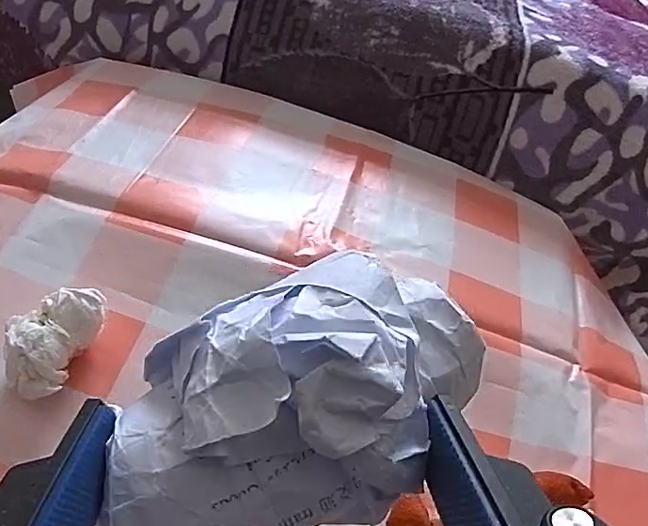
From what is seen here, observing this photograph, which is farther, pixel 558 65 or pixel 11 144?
pixel 558 65

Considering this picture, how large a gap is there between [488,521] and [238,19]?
1.624ft

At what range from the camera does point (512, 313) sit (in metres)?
0.379

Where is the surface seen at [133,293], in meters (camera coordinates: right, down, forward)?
(-0.114, 0.018, 0.333)

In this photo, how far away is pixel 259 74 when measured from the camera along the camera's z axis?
508 millimetres

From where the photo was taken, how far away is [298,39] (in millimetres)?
486

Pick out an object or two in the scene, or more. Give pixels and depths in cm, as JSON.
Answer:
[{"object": "orange-and-white checked table", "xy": [112, 208], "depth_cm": 36.6}, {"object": "small white tissue wad", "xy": [51, 340], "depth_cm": 27.1}]

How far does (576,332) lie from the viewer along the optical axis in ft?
1.272

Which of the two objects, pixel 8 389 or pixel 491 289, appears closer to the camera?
pixel 8 389

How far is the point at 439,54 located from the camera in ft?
1.561

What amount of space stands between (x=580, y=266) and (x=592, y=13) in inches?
13.18

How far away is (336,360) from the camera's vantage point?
101 millimetres

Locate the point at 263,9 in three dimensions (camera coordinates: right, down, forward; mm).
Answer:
(-50, -227, 481)

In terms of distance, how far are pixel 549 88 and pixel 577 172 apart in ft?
0.260

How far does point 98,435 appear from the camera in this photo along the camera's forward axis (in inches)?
4.00

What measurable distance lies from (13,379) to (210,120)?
26.6 centimetres

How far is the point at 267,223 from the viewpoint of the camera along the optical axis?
382mm

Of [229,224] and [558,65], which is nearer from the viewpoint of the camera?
[229,224]
